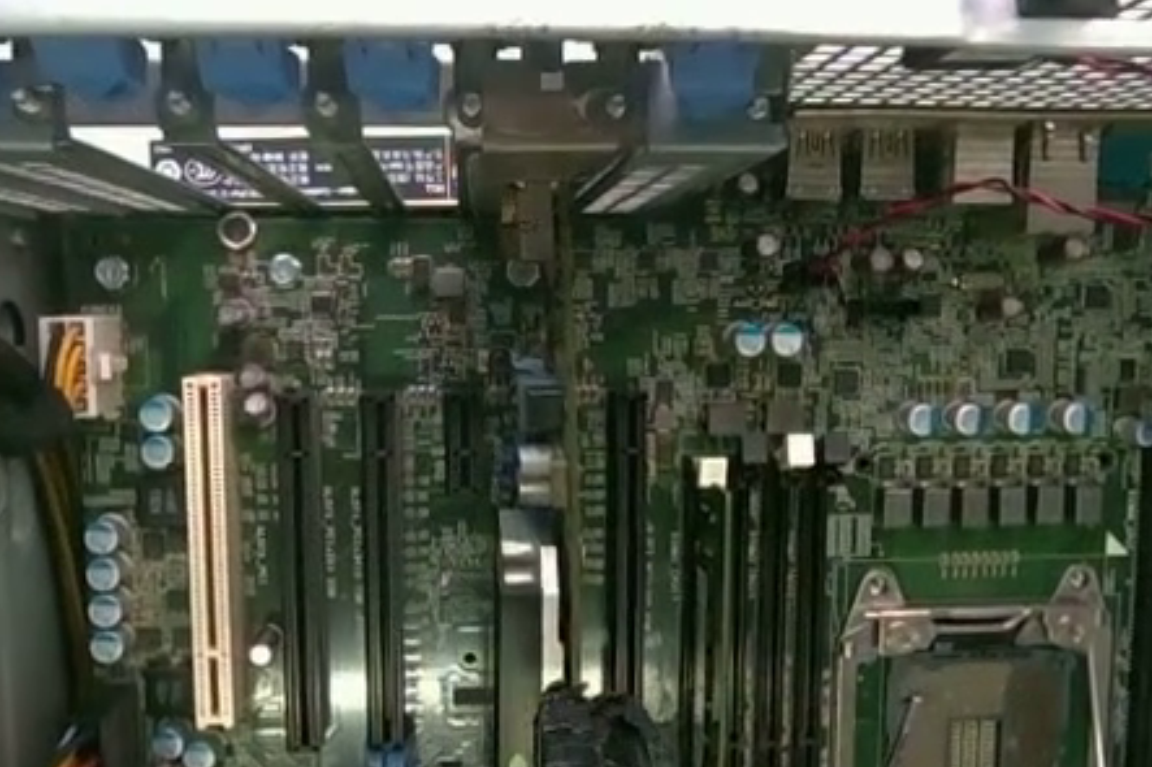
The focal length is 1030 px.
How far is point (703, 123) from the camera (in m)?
0.147
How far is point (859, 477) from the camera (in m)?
0.266
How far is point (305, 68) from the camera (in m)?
0.140
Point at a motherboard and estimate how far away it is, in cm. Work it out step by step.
Location: (776, 464)
Opposite edges: (86, 513), (1139, 516)
Size in pixels = sqrt((1139 - 86)^2 + (516 - 513)^2) = 1053 px
True size: about 27.4 cm
Depth = focal length * true size / size in pixels = 1030 * 27.4 / 1053 = 26.8 cm
